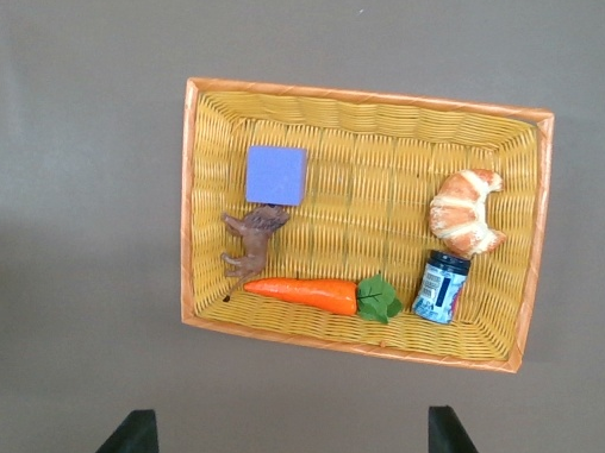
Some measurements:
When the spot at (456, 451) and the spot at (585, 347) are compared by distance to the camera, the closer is the spot at (456, 451).
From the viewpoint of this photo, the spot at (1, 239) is 64 cm away.
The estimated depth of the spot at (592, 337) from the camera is 52 cm.
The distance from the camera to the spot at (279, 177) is 51 cm.
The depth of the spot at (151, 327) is 61 cm.
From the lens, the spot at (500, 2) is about 51 cm away.
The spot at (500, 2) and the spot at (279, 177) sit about 32 cm from each other.
